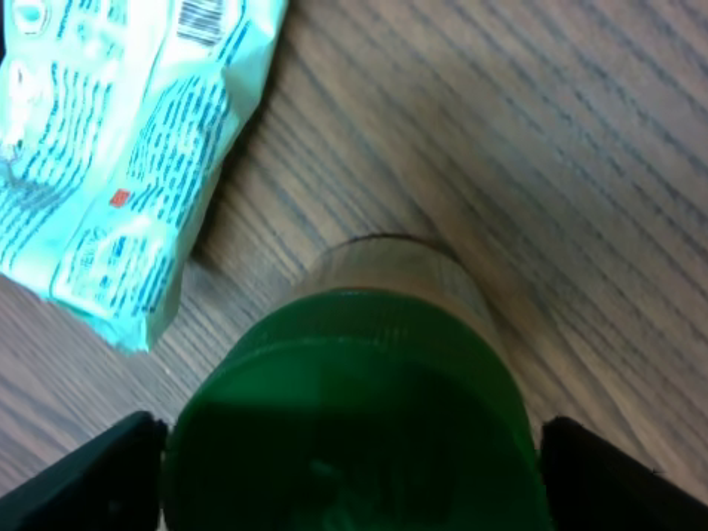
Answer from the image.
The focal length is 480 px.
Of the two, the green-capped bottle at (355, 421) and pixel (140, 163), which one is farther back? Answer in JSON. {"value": "pixel (140, 163)"}
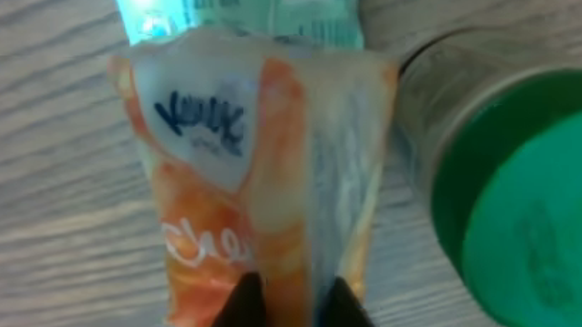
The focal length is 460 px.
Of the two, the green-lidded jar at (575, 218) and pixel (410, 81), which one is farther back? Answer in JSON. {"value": "pixel (410, 81)"}
